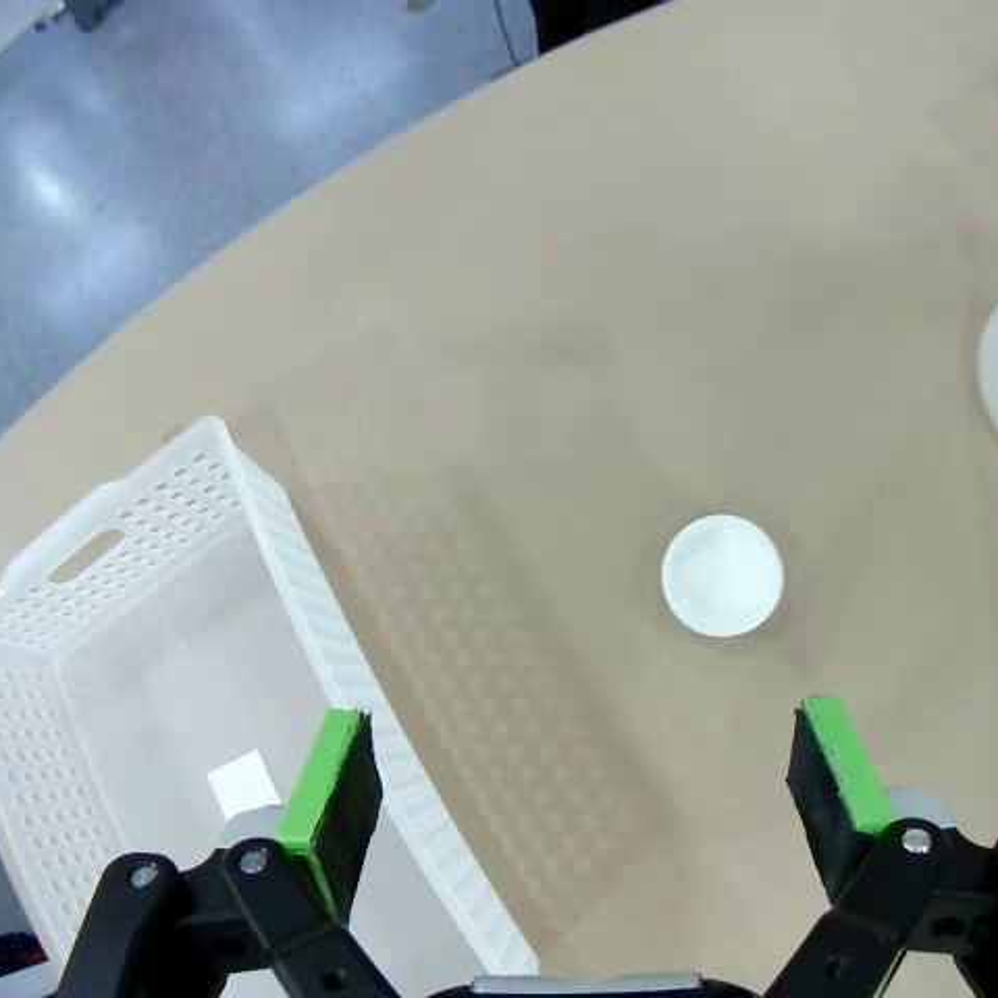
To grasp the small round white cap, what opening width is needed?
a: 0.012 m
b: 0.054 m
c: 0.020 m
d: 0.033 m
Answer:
b
